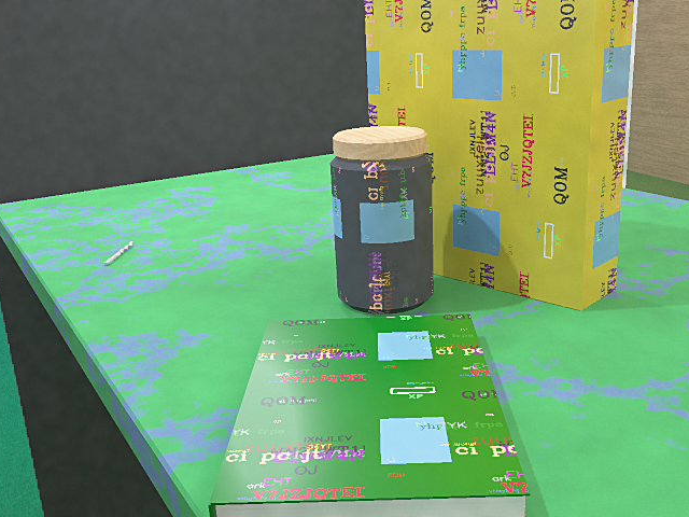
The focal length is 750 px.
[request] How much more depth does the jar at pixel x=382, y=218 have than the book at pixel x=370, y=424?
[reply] Approximately 5.8 inches.
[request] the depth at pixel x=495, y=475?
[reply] Approximately 12.6 inches.
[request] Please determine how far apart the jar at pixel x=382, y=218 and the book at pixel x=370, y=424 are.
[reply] Approximately 7.2 inches.
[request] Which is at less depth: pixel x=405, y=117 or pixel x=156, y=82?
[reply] Pixel x=405, y=117.
